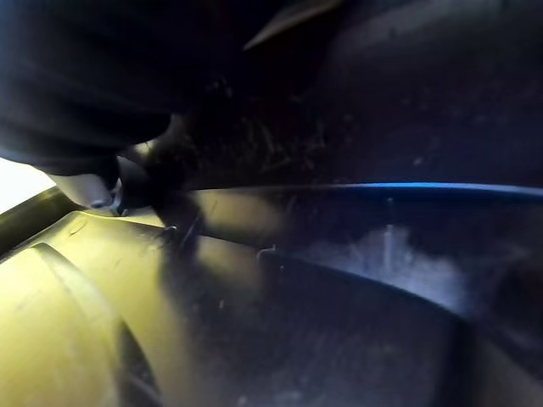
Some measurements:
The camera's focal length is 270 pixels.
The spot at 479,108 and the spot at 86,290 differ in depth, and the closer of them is the spot at 479,108.
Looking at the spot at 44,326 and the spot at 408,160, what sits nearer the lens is the spot at 408,160.
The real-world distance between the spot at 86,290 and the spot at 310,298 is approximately 8.4cm.
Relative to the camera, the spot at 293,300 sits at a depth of 6.4cm.
